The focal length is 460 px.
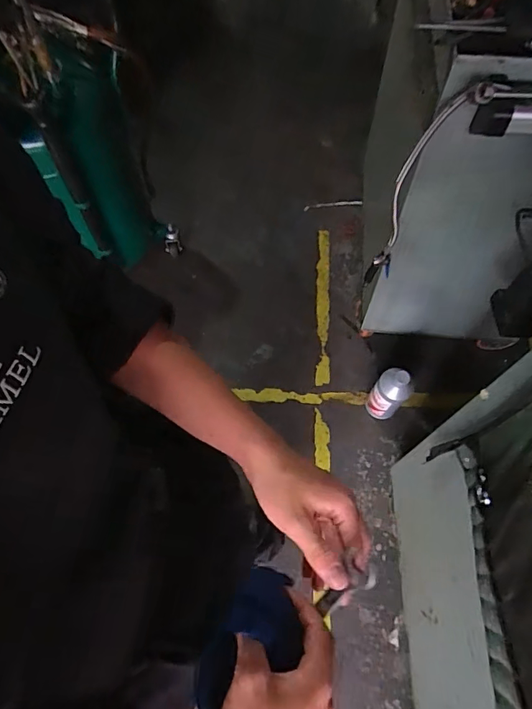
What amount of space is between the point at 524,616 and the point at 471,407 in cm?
31.1

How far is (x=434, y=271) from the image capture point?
1.119 m

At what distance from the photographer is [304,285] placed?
1.689 metres

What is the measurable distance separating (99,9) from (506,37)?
1.014 meters

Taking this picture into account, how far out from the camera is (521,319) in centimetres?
69.4

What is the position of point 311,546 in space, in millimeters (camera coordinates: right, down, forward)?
(36, 155, 369)

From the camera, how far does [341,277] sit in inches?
65.86

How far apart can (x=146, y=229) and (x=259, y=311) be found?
0.487 metres

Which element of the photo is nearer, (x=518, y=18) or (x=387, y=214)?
(x=518, y=18)

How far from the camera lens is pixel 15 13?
939 mm

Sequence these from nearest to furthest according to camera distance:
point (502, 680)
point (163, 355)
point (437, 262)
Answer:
point (163, 355), point (502, 680), point (437, 262)

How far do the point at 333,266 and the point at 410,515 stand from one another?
3.042 feet

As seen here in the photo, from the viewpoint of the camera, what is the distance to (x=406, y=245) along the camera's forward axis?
1.065 m

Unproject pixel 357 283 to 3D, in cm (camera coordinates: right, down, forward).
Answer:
(32.7, -25.4, 164.4)

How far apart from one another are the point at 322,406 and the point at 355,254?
0.621 metres

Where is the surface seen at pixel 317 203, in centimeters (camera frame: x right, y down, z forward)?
(20.8, -62.0, 187.9)

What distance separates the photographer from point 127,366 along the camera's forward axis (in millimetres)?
400

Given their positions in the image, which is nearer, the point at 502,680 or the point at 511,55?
the point at 502,680

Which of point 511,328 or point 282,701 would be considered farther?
point 511,328

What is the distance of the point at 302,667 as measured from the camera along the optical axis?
0.343m

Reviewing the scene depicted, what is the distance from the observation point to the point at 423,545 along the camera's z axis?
105.2 cm

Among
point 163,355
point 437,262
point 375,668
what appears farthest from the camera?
point 375,668

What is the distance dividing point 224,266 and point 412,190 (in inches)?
36.69
